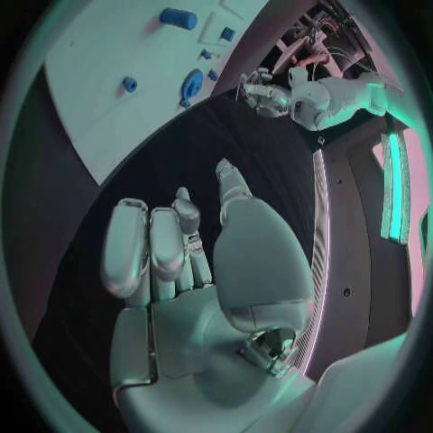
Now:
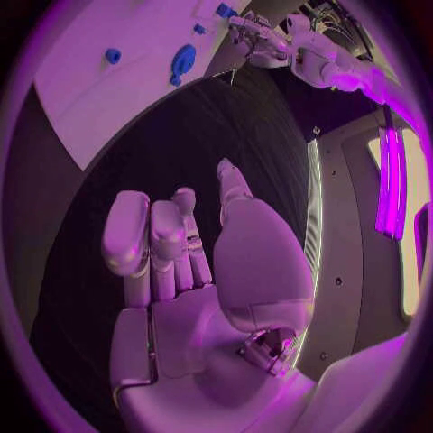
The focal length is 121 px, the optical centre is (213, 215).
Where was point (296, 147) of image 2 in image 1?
[301, 159]
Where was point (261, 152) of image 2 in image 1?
[266, 166]
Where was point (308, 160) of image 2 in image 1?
[314, 170]
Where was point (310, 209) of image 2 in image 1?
[317, 221]
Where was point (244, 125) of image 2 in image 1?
[249, 141]
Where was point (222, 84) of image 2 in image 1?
[227, 100]
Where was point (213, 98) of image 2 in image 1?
[219, 115]
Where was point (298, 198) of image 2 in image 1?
[304, 209]
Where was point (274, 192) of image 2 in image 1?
[281, 205]
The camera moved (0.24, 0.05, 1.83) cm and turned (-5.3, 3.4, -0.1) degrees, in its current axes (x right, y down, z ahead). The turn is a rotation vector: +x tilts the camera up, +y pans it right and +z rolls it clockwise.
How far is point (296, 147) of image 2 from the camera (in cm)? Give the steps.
Same point in image 1: (301, 159)
Lens distortion: too large to triangulate
Depth by eye ≈ 150.1 cm
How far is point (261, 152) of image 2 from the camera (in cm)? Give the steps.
Same point in image 1: (266, 166)
Lens distortion: too large to triangulate
Depth by eye ≈ 94.5 cm
